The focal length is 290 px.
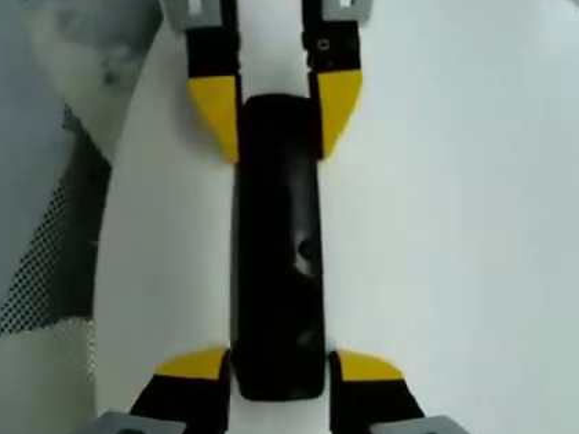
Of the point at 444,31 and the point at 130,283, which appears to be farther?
the point at 444,31

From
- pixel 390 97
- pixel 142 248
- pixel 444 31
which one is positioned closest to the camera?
pixel 142 248

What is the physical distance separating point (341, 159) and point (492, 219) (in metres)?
0.104

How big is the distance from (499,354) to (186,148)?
0.729 ft

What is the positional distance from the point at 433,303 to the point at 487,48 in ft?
0.792

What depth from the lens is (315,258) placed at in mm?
127

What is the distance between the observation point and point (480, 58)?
190 mm

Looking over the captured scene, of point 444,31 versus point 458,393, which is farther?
point 444,31

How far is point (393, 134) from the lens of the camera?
0.527ft

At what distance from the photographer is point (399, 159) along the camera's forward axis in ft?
0.512

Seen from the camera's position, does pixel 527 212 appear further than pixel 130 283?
Yes

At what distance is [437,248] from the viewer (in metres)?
0.143

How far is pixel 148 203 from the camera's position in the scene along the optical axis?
5.64 inches

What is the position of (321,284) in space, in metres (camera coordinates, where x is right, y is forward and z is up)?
(0.014, 0.126, -0.030)

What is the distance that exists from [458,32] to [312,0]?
19.4 cm

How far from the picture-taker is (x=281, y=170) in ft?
0.439

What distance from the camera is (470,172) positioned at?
0.514 feet

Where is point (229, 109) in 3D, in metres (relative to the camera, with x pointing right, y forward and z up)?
(-0.027, 0.123, 0.048)

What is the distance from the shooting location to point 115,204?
142 mm

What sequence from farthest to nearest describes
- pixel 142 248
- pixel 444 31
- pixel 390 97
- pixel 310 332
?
pixel 444 31
pixel 390 97
pixel 142 248
pixel 310 332

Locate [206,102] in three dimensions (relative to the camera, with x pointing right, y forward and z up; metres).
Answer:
(-0.037, 0.119, 0.051)

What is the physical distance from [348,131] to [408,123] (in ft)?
0.137

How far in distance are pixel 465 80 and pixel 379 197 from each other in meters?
0.134
